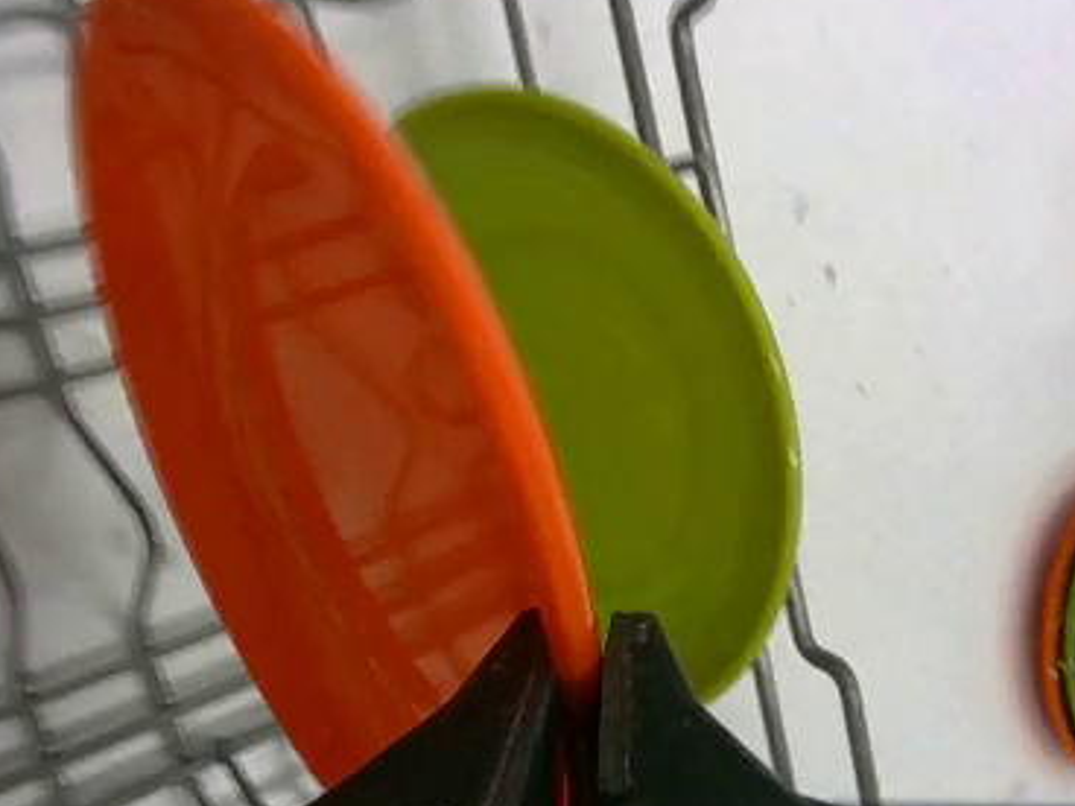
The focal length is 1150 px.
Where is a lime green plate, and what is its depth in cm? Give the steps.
Position in the image: (652, 421)
Edge pixels: (529, 89), (762, 656)
Apparent size = √((762 - 529)² + (656 - 89)²) = 613 px
Real size ≈ 12.2 cm
Depth = focal length × real size / apparent size = 1150 × 12.2 / 613 = 22.9 cm
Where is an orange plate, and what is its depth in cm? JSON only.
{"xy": [302, 436], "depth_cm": 16.7}
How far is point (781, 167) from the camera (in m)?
0.407
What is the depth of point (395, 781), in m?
0.089
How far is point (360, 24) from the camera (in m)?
0.308
